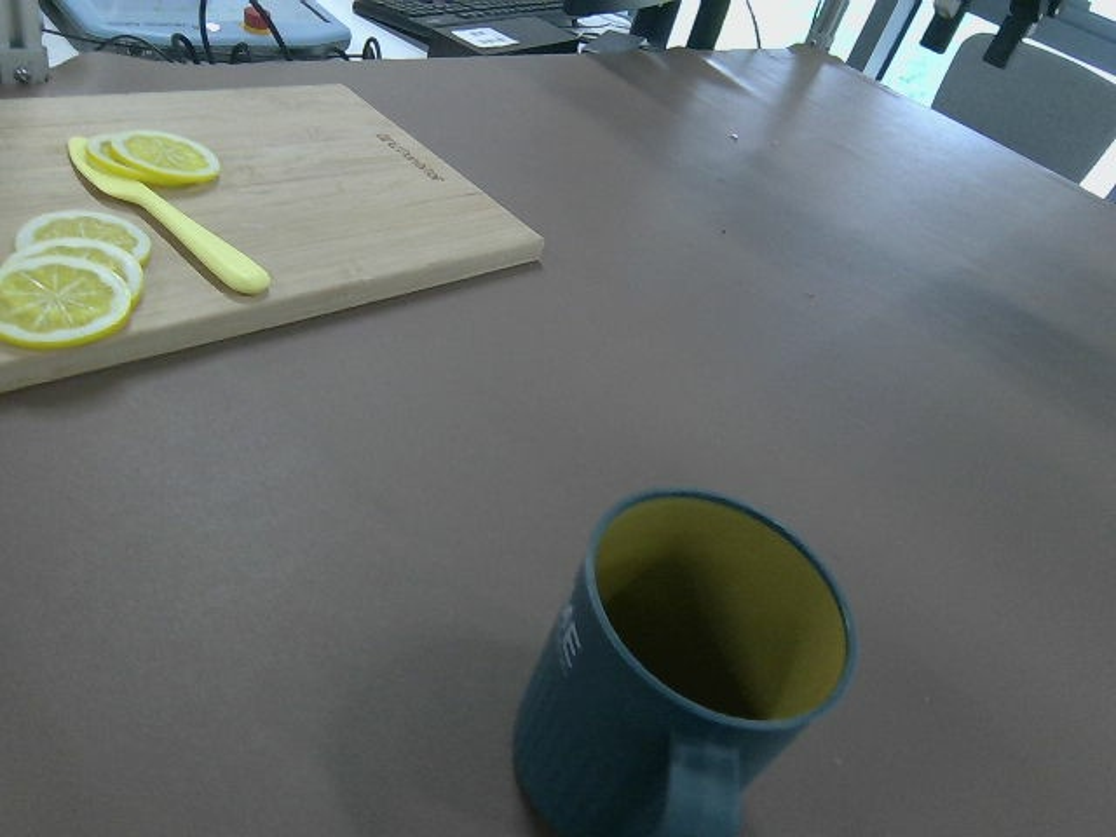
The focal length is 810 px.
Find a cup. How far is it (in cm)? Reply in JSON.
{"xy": [703, 640], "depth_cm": 28.6}
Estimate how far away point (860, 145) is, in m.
0.977
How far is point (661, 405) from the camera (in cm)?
46.0
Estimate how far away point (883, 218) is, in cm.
80.7
